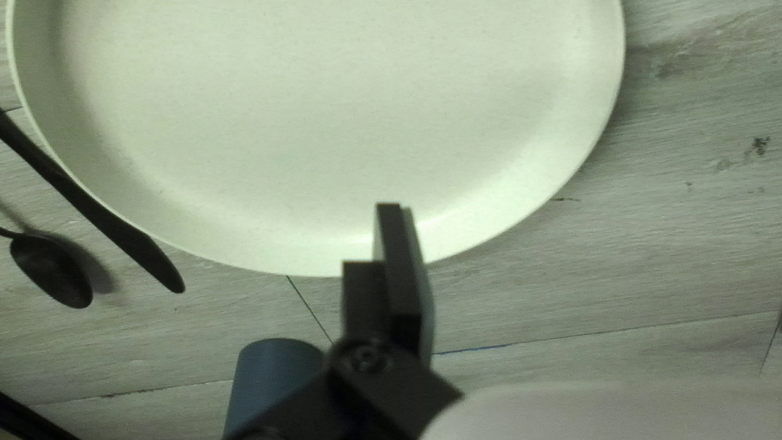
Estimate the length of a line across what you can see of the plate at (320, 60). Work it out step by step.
True size ≈ 25.0 cm
Opposite edges: (16, 87), (619, 87)
Apparent size = 619 - 16 = 603 px
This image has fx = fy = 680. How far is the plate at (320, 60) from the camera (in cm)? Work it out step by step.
Depth = focal length · true size / apparent size = 680 · 25.0 / 603 = 28.2 cm
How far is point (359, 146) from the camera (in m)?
0.339
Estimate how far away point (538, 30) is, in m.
0.282
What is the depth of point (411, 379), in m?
0.101
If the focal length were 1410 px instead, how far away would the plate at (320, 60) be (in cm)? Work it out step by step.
Depth = focal length · true size / apparent size = 1410 · 25.0 / 603 = 58.5 cm
